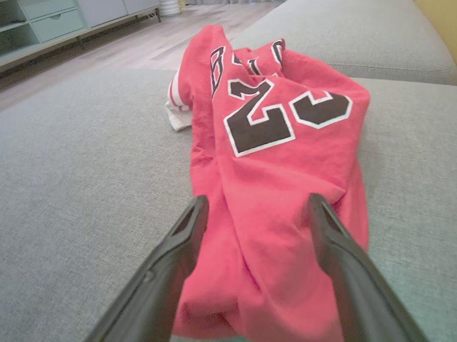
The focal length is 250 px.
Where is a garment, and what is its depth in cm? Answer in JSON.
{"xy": [274, 148], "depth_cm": 16.5}
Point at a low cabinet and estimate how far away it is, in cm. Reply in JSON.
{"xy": [15, 29], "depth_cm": 164.4}
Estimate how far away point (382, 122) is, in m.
0.240
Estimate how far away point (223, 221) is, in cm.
15.0
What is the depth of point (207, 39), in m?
0.267
